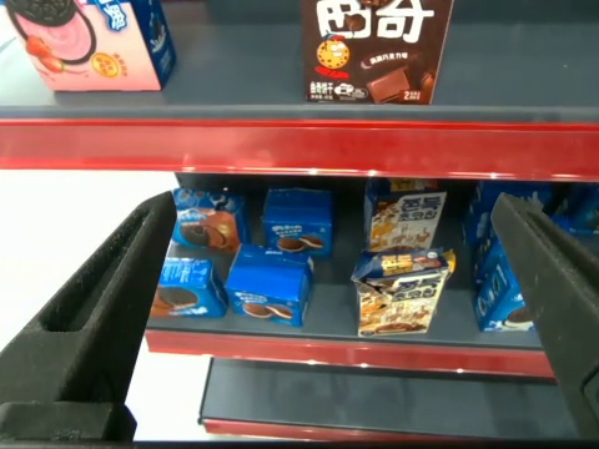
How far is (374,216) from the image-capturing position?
0.580 metres

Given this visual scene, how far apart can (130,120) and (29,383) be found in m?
0.227

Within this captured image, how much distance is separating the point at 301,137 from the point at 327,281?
1.363ft

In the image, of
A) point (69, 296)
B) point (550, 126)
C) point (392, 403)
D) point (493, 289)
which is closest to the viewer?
point (69, 296)

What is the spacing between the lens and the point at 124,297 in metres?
0.092

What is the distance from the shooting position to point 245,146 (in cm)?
25.6

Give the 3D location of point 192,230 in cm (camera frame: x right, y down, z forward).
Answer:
(-16.7, 0.9, 64.1)

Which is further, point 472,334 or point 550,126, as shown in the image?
point 472,334

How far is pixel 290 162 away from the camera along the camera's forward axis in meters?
0.257

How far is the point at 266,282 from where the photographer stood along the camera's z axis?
21.88 inches

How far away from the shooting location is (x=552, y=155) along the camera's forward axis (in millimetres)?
234

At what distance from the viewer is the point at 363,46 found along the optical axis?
22.0 cm

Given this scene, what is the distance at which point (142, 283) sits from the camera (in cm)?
10.3

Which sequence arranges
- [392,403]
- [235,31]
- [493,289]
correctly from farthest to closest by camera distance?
[392,403]
[493,289]
[235,31]

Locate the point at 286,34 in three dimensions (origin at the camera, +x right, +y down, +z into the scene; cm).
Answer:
(-1.0, -15.1, 32.5)

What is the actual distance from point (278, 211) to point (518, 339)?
393mm

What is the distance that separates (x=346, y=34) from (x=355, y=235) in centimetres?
47.7

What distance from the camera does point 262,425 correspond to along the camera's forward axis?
86.8 cm

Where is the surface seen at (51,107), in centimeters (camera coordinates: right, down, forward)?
(-16.5, -7.8, 27.2)

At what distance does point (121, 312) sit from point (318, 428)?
0.867 metres

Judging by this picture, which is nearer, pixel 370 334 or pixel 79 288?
pixel 79 288

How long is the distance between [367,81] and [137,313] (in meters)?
0.188

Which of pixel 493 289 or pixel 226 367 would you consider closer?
pixel 493 289
